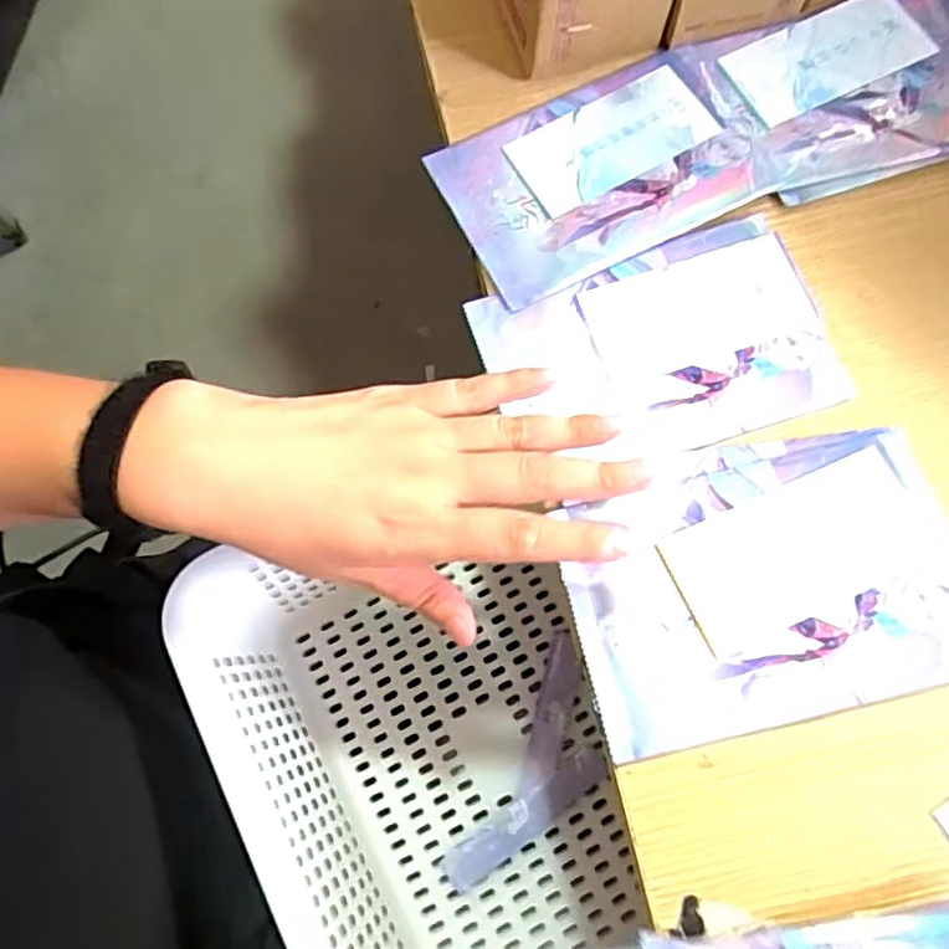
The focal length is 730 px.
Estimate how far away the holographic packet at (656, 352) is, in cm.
39.1
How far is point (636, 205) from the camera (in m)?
0.418
